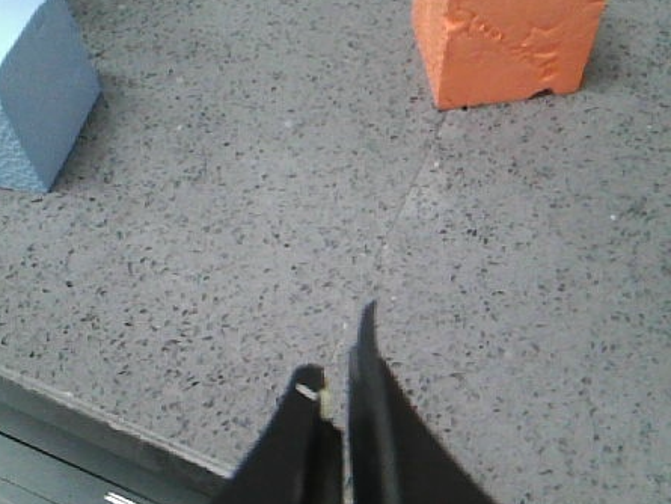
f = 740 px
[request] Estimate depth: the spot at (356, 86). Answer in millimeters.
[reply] Estimated at 331 millimeters.
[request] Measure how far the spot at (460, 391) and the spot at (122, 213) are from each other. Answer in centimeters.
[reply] Somewhere around 14.8 centimeters.
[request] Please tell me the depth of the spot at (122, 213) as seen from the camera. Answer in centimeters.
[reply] Somewhere near 29.5 centimeters.
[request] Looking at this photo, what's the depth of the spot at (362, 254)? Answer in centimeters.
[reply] The depth is 28.0 centimeters.
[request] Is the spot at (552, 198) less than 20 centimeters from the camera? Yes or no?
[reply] no
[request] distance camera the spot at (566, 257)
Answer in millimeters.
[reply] It's roughly 276 millimeters from the lens.
